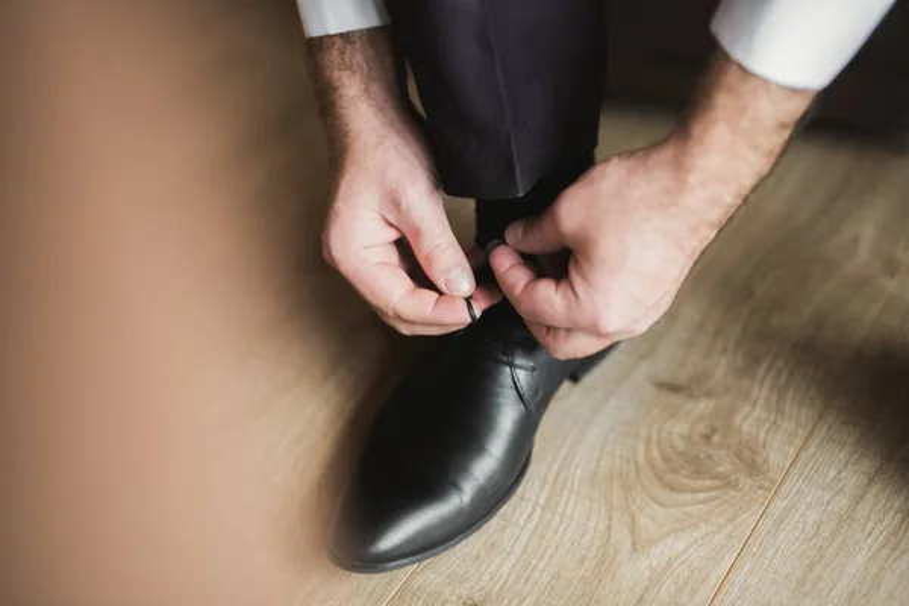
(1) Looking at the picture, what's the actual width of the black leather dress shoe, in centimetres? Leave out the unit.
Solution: 8.9
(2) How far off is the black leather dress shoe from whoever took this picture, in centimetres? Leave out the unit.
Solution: 78.0
